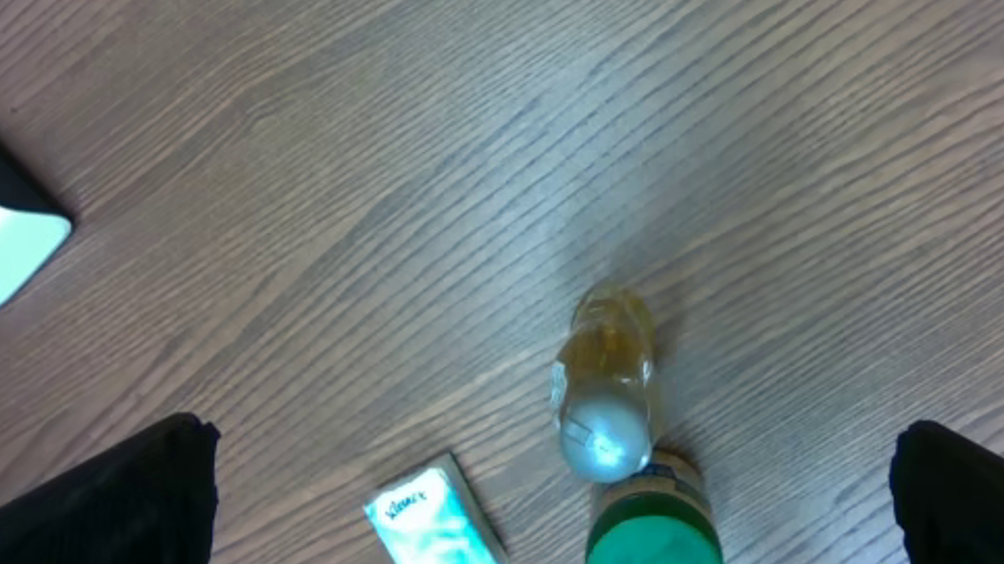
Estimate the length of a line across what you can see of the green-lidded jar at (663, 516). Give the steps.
True size ≈ 5.6 cm
Endpoints: (594, 516), (711, 516)
Size in the image = 711 - 594 = 117 px
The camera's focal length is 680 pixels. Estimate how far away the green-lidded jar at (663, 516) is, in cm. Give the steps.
Distance = focal length × true size / size in the image = 680 × 5.6 / 117 = 32.5 cm
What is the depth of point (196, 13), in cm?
40.9
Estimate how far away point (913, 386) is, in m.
0.379
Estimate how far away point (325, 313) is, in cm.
40.6
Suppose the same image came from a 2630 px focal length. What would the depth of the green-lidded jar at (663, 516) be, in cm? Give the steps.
Distance = focal length × true size / size in the image = 2630 × 5.6 / 117 = 125.9 cm
